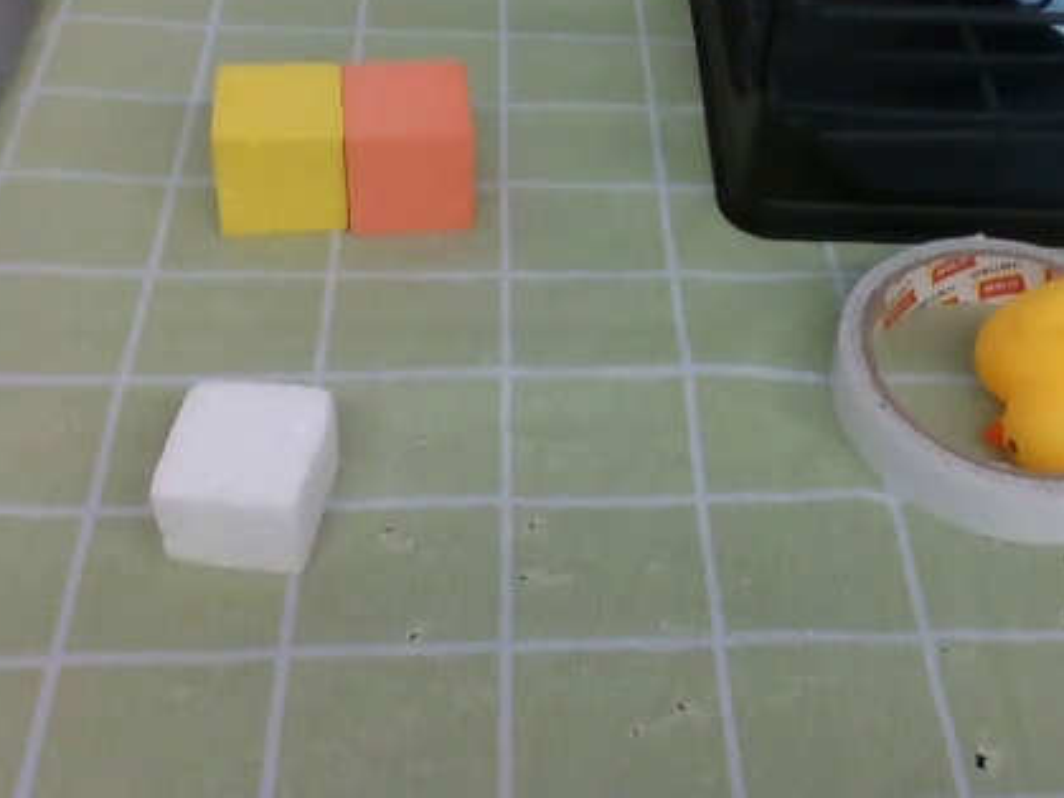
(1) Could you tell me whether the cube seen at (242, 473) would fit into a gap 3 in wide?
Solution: yes
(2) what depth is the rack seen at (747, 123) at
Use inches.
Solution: I'd estimate 18.2 in.
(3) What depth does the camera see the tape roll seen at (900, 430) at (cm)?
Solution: Estimated at 38.8 cm.
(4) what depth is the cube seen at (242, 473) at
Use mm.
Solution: I'd say 351 mm.
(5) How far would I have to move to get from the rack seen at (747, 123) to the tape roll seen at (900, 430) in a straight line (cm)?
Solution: roughly 11.6 cm
